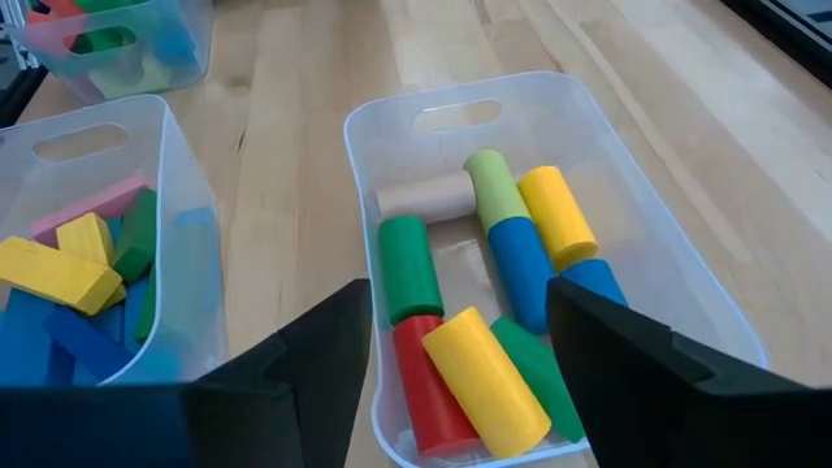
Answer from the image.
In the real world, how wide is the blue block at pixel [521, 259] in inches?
approx. 1.1 in
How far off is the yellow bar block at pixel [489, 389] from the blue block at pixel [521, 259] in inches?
approx. 3.2 in
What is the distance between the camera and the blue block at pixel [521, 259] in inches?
approx. 9.2 in
